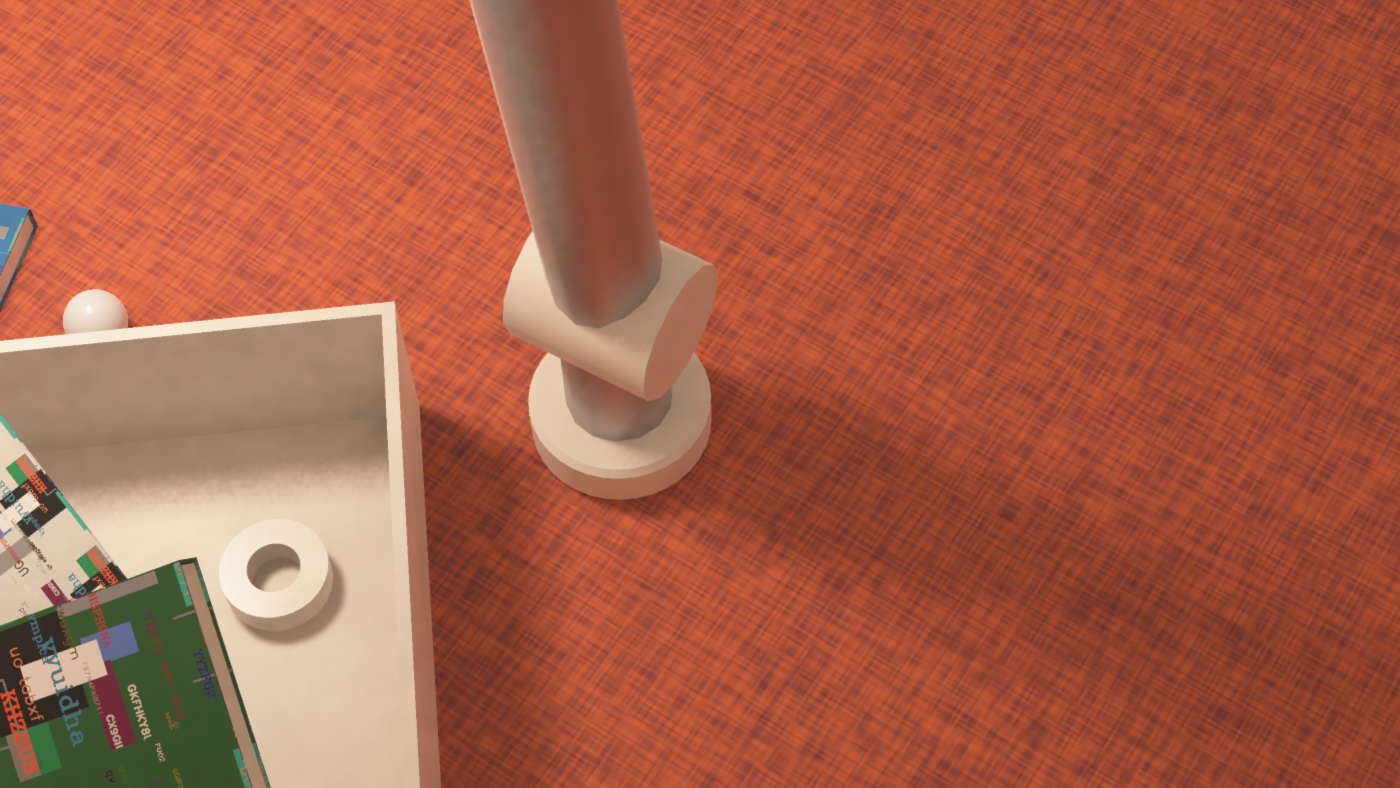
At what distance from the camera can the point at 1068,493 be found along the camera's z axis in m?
1.398

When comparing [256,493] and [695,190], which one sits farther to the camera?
[695,190]

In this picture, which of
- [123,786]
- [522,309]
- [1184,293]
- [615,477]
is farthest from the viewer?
[1184,293]

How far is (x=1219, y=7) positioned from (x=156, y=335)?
75.8cm

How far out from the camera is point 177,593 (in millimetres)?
1160

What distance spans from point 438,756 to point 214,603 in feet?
0.559

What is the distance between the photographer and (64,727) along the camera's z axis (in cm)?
117.6

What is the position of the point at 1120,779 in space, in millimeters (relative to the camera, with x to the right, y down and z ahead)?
(239, 219, 1306)

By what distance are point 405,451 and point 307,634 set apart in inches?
5.41

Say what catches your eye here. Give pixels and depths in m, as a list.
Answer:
- ball (94, 313): 1.428 m

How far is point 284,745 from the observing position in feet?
4.331

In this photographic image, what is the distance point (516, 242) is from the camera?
4.909 ft

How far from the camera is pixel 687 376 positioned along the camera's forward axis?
1.403 m

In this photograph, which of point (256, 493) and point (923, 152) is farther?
point (923, 152)

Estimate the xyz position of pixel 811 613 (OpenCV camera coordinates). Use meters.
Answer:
(0.066, 0.130, 1.360)

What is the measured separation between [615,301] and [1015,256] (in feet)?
1.159

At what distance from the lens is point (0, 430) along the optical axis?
125.8 cm

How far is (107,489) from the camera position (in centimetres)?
140.5
